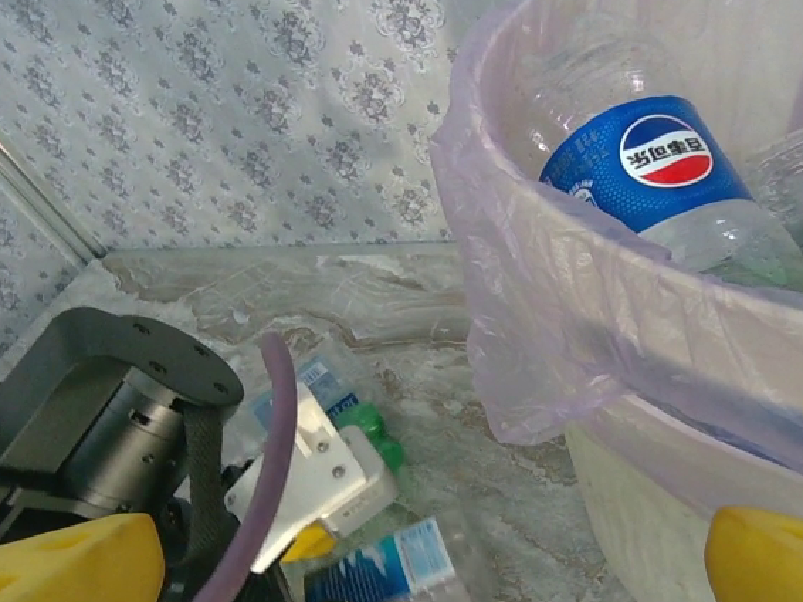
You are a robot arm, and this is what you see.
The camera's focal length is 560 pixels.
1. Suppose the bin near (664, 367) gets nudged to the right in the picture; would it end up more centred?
no
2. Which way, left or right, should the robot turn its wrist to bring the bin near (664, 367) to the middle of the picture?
right
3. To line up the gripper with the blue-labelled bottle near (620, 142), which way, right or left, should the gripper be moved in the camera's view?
right
